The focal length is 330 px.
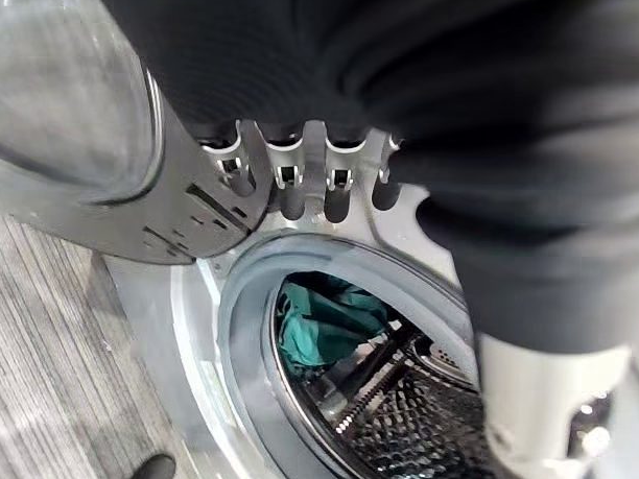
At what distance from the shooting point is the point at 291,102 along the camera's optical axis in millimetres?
77

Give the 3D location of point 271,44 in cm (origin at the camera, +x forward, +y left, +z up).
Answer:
(6.3, 0.9, 3.6)

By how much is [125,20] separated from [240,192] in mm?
95

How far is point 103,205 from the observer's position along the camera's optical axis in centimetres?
25.6

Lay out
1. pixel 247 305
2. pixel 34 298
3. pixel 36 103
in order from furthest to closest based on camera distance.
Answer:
1. pixel 34 298
2. pixel 247 305
3. pixel 36 103

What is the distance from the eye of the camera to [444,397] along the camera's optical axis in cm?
61.8

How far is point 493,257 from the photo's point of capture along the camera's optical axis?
6.0 centimetres

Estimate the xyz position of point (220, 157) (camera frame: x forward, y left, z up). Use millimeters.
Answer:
(130, 38, 32)

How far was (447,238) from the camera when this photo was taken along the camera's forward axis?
0.066 m

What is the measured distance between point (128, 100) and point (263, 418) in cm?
37.5

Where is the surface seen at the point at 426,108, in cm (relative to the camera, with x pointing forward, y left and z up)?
(5.8, -1.9, 2.3)

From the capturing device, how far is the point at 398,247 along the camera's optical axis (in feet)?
0.629

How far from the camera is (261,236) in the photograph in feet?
0.890

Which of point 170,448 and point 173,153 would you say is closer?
point 173,153

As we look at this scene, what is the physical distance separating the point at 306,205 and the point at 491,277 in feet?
0.562

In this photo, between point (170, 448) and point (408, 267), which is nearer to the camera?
point (408, 267)

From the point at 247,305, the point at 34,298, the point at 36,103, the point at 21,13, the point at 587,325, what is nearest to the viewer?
the point at 587,325

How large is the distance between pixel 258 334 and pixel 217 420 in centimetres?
15.1

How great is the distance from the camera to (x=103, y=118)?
0.181m

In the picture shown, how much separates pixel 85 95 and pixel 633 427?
305 millimetres

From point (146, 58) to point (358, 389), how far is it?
22.96 inches

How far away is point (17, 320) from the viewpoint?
18.97 inches

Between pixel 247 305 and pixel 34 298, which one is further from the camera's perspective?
pixel 34 298
